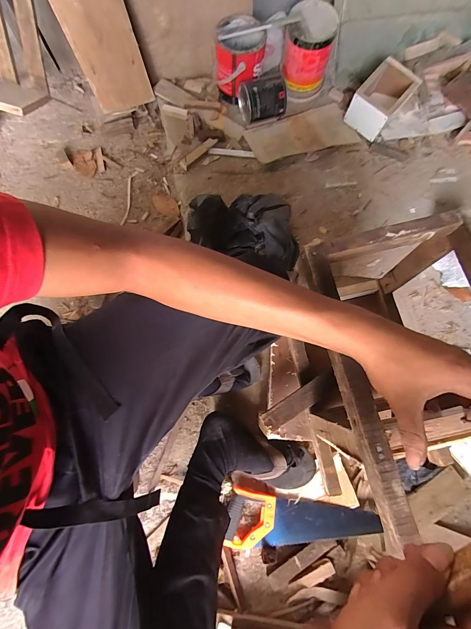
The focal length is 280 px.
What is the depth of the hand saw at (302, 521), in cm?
66.0
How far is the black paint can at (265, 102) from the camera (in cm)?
90.9
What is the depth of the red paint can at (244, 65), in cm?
90.7
